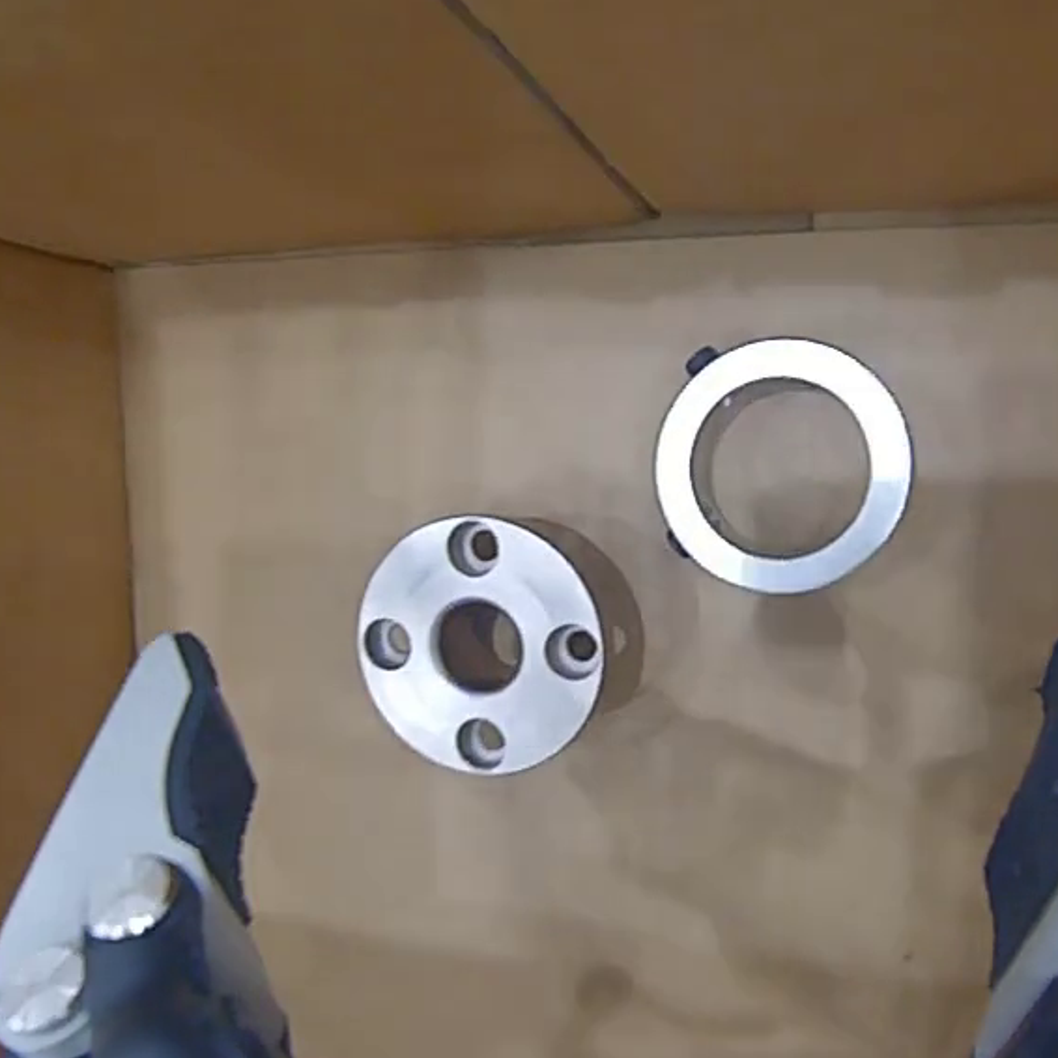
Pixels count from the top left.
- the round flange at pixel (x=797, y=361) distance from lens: 16.9cm.
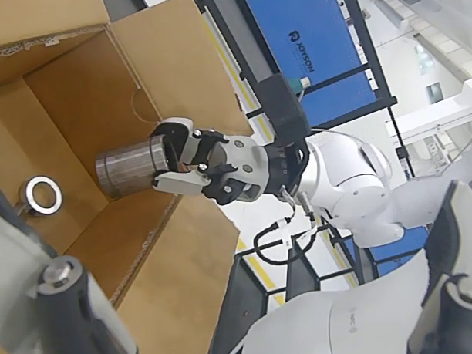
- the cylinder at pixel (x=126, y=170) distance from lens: 36.2cm.
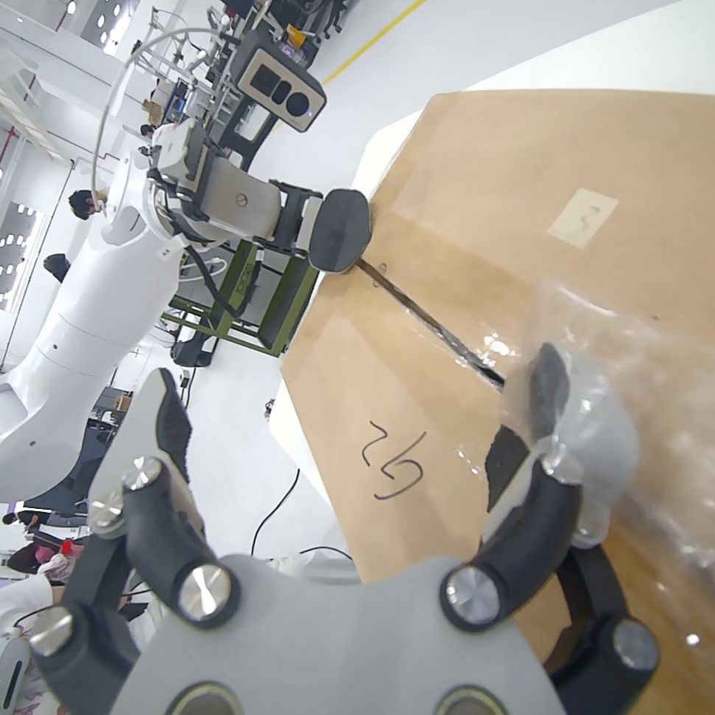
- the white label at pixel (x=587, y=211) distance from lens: 12.3cm.
